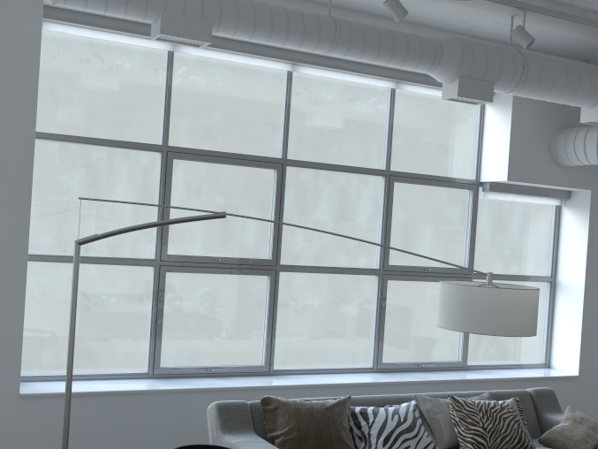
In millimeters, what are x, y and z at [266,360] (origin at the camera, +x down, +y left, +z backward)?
(983, 237, -5652)

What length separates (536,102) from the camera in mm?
6390

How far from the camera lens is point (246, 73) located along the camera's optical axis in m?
23.1

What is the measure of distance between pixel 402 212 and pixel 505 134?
1981cm

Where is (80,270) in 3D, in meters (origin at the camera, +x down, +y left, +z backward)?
(1.09, 5.23, -18.62)

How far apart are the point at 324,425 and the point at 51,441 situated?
1673 mm

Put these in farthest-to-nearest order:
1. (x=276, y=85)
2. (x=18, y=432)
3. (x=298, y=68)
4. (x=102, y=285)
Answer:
(x=276, y=85) → (x=102, y=285) → (x=298, y=68) → (x=18, y=432)

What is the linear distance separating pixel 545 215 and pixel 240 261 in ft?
85.3

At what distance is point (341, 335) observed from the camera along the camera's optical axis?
2442 cm

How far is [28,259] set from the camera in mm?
4860

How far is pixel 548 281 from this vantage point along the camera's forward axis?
6.96m

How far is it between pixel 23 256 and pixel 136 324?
15.6m

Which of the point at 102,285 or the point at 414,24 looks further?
the point at 102,285

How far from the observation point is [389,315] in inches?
1011

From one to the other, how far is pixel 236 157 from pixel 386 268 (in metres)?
1.52

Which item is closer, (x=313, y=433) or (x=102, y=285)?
(x=313, y=433)

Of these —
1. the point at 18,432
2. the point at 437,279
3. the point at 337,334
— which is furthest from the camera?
the point at 337,334

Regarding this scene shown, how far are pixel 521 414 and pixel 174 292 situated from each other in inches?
639

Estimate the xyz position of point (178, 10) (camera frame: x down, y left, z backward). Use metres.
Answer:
(-1.15, 0.65, -4.23)

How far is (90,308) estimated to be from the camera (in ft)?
58.2

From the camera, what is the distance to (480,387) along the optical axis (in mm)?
6187

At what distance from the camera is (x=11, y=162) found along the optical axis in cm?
449

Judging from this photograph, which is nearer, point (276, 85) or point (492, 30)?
point (492, 30)
